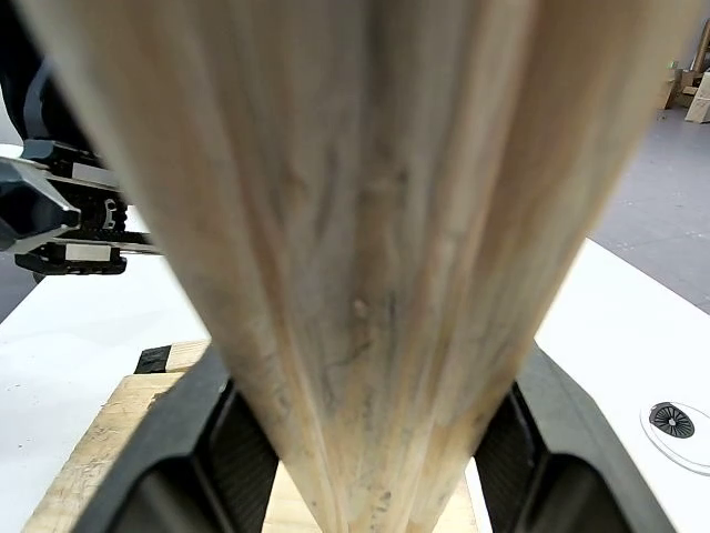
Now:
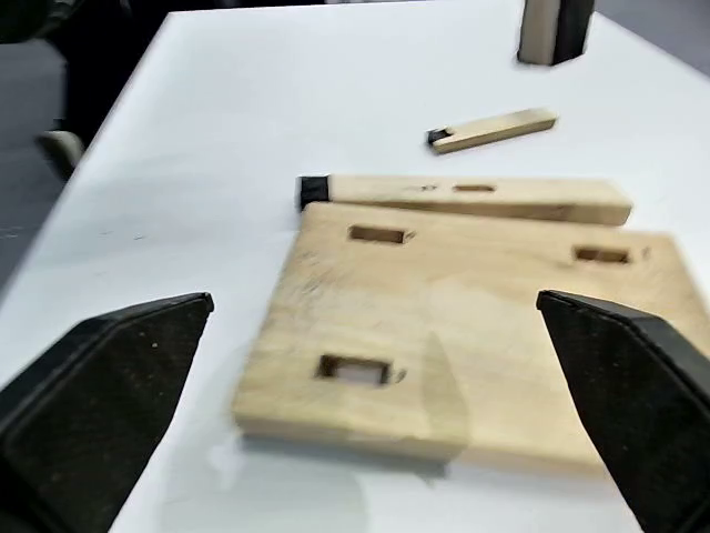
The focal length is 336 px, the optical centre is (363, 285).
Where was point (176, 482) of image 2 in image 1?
out of view
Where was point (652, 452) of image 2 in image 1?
on the gripper
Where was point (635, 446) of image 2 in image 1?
on the gripper
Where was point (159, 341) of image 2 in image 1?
on the gripper
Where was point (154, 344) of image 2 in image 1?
on the gripper
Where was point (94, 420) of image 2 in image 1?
on the gripper
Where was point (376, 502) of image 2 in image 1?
out of view
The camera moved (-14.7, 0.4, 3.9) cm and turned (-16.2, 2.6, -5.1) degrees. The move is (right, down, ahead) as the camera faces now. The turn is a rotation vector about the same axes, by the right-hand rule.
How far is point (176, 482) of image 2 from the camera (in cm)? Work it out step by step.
Match in image 1: out of view, so can't triangulate
Depth ≈ 15.4 cm
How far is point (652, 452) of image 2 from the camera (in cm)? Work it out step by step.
Match in image 1: it moves with the camera, so can't triangulate
Depth ≈ 6.1 cm
